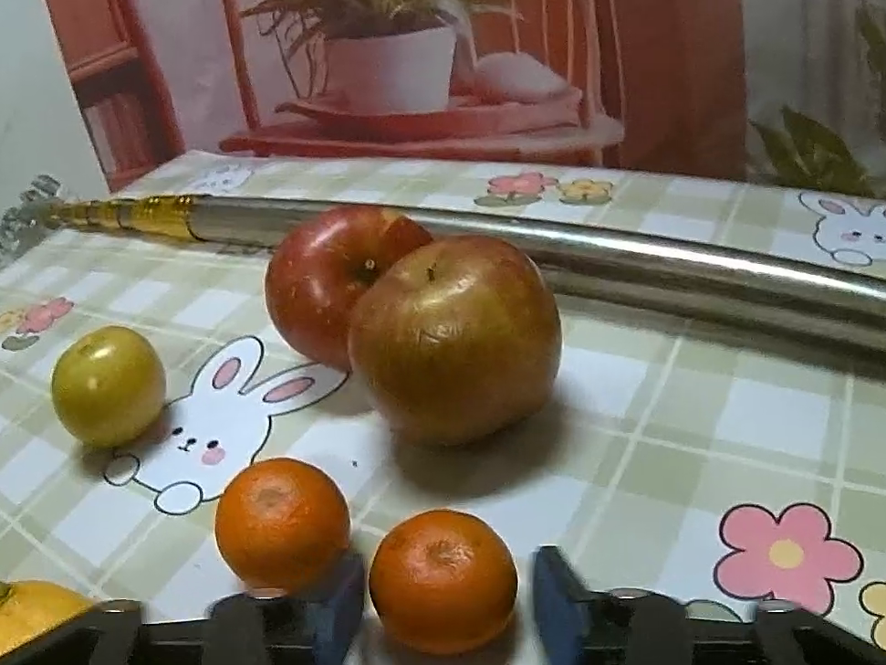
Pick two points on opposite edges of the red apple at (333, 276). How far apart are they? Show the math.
Actual size ≈ 5.9 cm
Edge pixels: (290, 345), (377, 206)
Apparent size = √((377 − 290)² + (345 − 206)²) = 164 px
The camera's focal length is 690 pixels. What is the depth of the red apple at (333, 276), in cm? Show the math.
Depth = focal length × actual size / apparent size = 690 × 5.9 / 164 = 24.8 cm
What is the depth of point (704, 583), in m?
0.165
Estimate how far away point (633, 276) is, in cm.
24.8
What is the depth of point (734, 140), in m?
0.518
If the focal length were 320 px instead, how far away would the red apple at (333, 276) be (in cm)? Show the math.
Depth = focal length × actual size / apparent size = 320 × 5.9 / 164 = 11.5 cm
